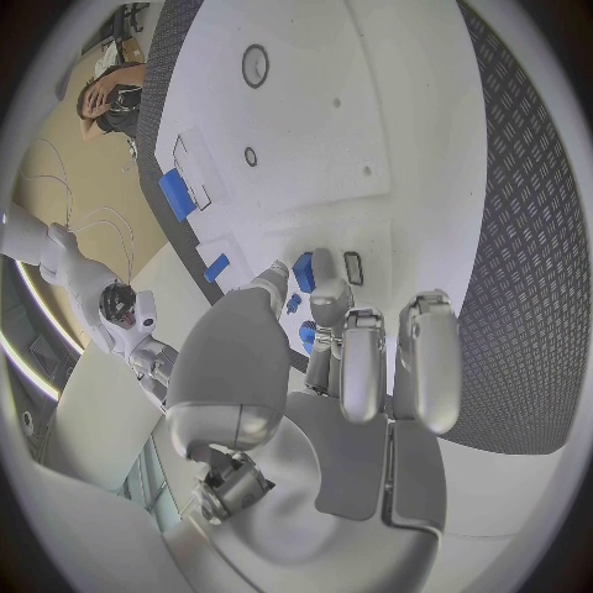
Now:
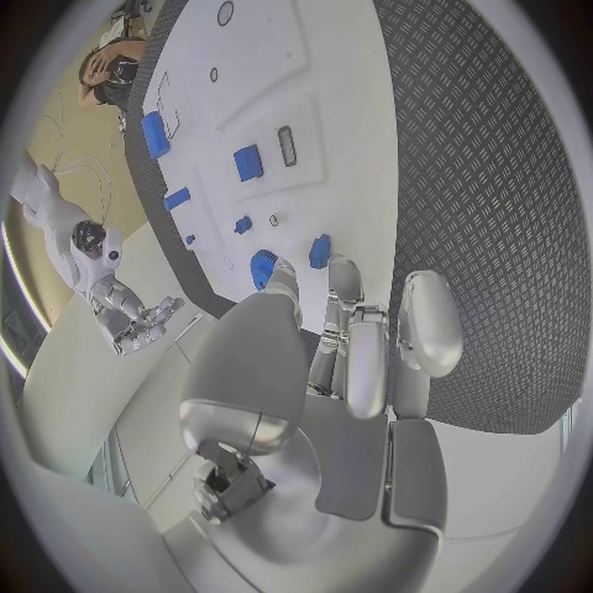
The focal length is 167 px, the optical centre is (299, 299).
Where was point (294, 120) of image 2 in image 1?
[365, 249]
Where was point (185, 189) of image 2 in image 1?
[223, 256]
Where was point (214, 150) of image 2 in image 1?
[256, 231]
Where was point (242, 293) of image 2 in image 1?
hidden
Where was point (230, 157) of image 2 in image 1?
[279, 247]
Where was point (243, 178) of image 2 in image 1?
[305, 292]
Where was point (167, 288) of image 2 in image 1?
[194, 300]
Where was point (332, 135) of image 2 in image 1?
[404, 271]
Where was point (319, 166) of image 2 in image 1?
[386, 294]
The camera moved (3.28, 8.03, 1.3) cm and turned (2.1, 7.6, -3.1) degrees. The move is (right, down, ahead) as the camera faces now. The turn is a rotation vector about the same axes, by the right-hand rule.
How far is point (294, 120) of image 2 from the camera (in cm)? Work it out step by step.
Match in image 1: (365, 249)
Lens distortion: too large to triangulate
Estimated depth ≈ 9.3 cm
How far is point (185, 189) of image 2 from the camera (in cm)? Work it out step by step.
Match in image 1: (223, 256)
Lens distortion: too large to triangulate
Estimated depth ≈ 19.1 cm
